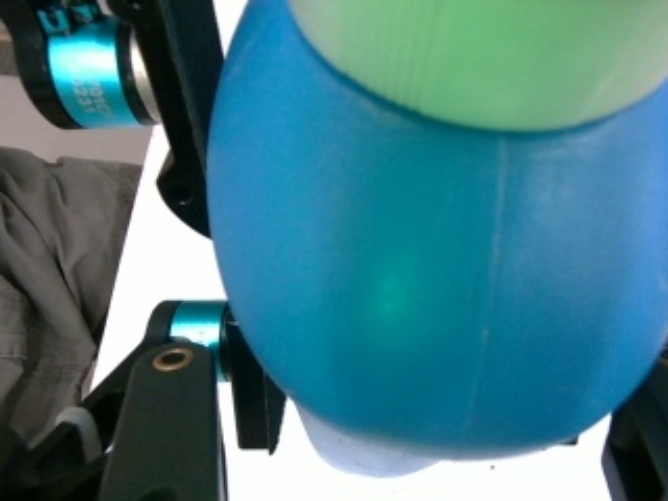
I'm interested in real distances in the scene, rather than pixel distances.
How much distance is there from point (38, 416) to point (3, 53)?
1359 mm

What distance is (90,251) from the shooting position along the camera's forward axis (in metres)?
0.35

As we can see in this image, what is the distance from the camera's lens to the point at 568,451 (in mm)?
267

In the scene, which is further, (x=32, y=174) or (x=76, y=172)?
(x=76, y=172)

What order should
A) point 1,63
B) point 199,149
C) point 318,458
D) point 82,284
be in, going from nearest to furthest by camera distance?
point 199,149, point 318,458, point 82,284, point 1,63

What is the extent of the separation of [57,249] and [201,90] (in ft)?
1.11

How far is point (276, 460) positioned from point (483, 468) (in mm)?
122

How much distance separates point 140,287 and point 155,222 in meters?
0.05

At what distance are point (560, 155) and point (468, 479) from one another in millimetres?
267

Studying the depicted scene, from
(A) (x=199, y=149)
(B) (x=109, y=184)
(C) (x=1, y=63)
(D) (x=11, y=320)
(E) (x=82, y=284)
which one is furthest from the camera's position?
(C) (x=1, y=63)

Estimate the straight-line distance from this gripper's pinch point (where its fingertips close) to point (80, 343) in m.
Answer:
0.33

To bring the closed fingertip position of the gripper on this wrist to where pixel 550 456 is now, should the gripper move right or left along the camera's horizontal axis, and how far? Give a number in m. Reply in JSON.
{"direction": "right", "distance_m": 0.118}

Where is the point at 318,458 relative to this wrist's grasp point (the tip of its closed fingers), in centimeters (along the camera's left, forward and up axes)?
(2.0, 15.3, -11.5)

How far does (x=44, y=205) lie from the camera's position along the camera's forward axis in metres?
0.35

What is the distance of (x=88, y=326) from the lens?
0.36 meters

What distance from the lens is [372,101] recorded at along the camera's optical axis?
0.142 feet

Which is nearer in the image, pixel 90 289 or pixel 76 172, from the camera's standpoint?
pixel 90 289

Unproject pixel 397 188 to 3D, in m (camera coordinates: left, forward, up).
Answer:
(-0.006, 0.044, 0.006)

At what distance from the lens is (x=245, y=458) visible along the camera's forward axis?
10.48 inches

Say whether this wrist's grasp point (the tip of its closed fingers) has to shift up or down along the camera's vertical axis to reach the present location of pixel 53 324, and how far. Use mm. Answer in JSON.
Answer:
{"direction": "down", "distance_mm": 51}

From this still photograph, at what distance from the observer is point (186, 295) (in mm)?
309

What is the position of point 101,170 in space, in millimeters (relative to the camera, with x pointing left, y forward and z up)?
(206, 405, 71)

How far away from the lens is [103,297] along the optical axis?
14.03 inches

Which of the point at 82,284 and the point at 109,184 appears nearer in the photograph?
the point at 82,284

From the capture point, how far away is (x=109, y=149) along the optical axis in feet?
3.71

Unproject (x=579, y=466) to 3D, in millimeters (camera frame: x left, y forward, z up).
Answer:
(-145, 263, -128)

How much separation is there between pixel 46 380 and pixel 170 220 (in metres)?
0.16
